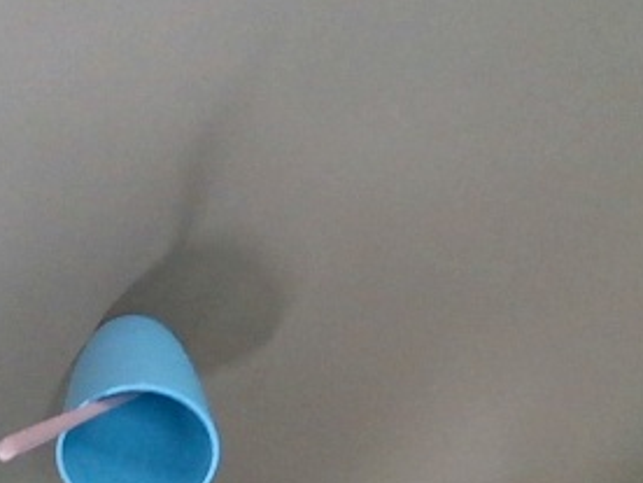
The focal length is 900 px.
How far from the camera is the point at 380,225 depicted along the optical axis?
52.1 cm

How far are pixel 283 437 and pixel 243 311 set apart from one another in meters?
0.09

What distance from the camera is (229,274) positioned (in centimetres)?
51.0

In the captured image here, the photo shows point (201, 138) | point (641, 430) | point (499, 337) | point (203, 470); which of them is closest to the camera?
point (203, 470)

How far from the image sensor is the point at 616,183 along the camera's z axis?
54.5 centimetres

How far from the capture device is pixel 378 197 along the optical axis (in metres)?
0.51

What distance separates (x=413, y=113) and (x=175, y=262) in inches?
5.95

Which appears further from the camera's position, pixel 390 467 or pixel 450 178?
pixel 390 467

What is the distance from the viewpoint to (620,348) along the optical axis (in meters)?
0.59

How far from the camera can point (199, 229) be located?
49.6cm

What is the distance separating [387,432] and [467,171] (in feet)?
0.56

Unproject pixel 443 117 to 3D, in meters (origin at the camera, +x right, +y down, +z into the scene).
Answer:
(0.063, -0.065, 0.507)

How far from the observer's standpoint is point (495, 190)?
1.736 ft

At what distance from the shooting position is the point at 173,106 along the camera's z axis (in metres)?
0.47

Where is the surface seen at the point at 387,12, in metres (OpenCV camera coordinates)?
(0.032, -0.115, 0.480)

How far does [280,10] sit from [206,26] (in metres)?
0.04

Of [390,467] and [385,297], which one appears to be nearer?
[385,297]

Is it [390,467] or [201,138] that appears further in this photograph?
[390,467]

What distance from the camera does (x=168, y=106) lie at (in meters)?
0.47

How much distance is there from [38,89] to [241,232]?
13.3cm

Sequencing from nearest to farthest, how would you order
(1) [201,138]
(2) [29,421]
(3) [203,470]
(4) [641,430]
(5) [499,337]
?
(3) [203,470]
(1) [201,138]
(2) [29,421]
(5) [499,337]
(4) [641,430]

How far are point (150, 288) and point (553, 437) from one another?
11.09 inches

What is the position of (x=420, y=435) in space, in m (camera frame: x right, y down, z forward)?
(0.061, 0.123, 0.578)
